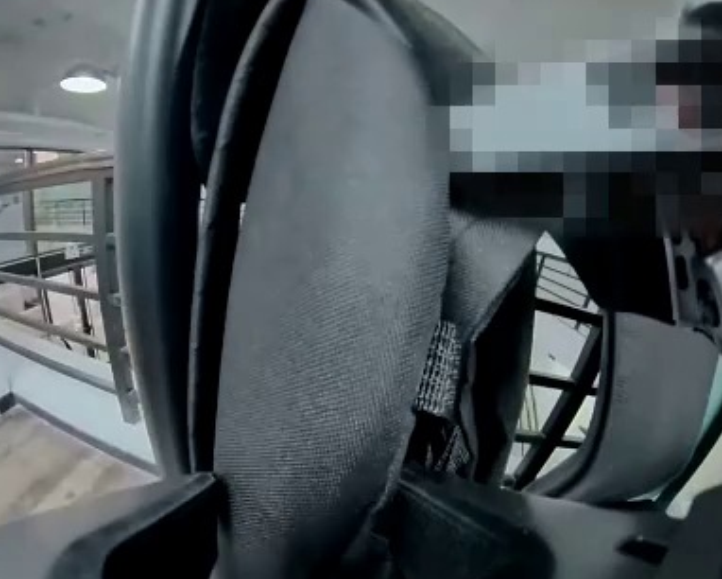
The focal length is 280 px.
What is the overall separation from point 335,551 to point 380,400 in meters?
0.051

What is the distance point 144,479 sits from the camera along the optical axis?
0.632m

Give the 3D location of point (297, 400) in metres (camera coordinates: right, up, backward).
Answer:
(-0.016, -0.029, -0.070)

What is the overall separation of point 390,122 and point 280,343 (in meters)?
0.067

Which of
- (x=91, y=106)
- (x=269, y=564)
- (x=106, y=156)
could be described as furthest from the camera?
(x=91, y=106)

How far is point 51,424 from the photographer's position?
0.644 metres

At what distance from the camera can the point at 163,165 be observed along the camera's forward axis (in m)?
0.109

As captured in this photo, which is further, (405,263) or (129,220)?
(129,220)

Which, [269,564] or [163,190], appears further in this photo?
[163,190]

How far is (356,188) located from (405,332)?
1.55 inches

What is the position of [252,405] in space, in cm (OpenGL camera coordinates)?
(-3.1, -3.4, -7.4)

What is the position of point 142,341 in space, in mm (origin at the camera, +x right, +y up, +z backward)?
(-120, -26, -128)

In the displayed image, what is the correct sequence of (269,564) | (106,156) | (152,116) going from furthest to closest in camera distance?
(106,156)
(152,116)
(269,564)

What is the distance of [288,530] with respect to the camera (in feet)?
0.209

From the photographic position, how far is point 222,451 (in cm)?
7.4

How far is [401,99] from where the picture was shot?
75 mm

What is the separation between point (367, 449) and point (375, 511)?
0.021 metres

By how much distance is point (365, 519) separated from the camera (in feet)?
0.215

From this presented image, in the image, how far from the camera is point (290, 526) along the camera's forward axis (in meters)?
0.064

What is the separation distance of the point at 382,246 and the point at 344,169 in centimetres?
2.4

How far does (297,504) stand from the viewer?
0.212 feet

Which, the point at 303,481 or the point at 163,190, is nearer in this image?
the point at 303,481

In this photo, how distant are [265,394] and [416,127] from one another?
84 mm
